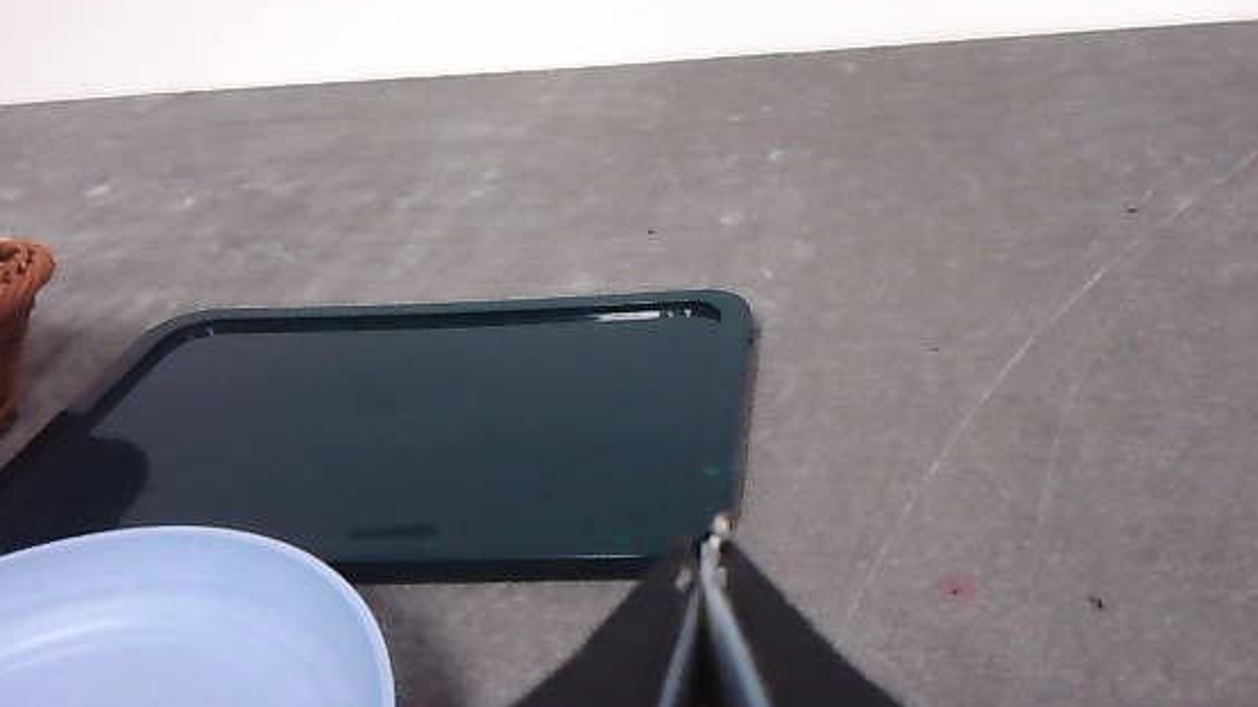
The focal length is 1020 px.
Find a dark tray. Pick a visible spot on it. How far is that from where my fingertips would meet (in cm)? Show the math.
Where the fingertips would meet: pixel (710, 613), depth ≈ 12.3 cm
Dark tray: pixel (411, 429), depth ≈ 36.6 cm
Forward = object depth - fingertip depth = 36.6 - 12.3 = 24.3 cm
Right of the fingertips ≈ -10.5 cm
Down from the fingertips ≈ -0.8 cm
Total distance = sqrt(forward^2 + right^2 + down^2) = sqrt(24.3^2 + (-10.5)^2 + (-0.8)^2) = 26.5 cm
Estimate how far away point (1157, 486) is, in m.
0.311
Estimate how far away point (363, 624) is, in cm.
25.9
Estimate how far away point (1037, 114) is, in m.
0.575
